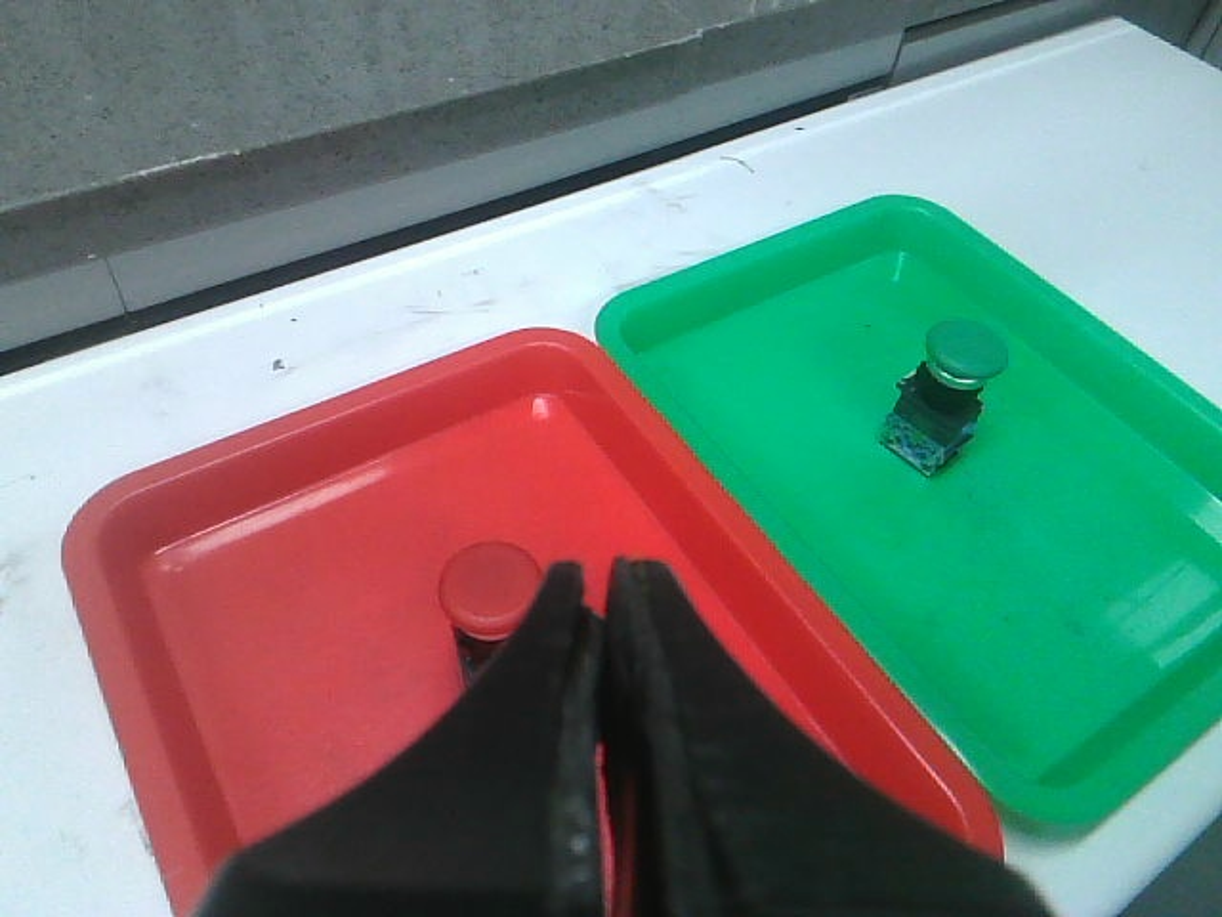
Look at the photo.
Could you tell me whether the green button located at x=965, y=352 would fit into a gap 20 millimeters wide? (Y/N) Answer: N
